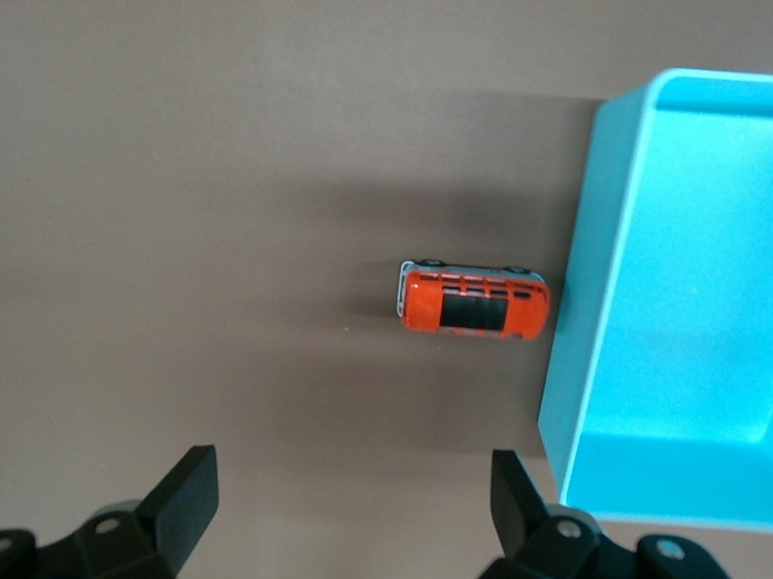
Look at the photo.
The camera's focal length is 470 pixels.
**Question:** Determine the axial distance between the fingertips and the rectangular turquoise-blue plastic box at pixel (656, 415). Roughly is fine. Tell me briefly.
**Answer:** 270 millimetres.

**Question:** The gripper needs to line up with the rectangular turquoise-blue plastic box; what side-to-side move does that take? Roughly is fine. Tell me briefly.
**Answer:** Around 269 millimetres right.

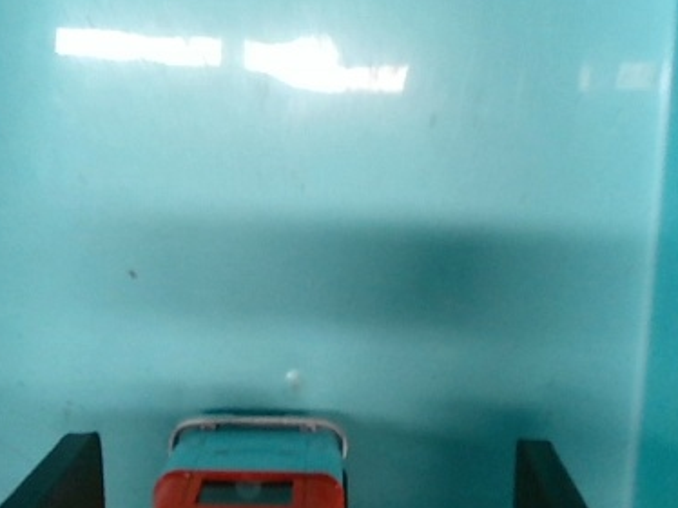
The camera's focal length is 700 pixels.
**Question:** Determine the axial distance between the fingertips and the rectangular turquoise-blue plastic box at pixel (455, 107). Roughly is fine. Tell me briefly.
**Answer:** 62 millimetres.

**Question:** The gripper needs to line up with the rectangular turquoise-blue plastic box; what side-to-side move does that take? Roughly is fine. Tell me briefly.
**Answer:** Around 40 millimetres right.

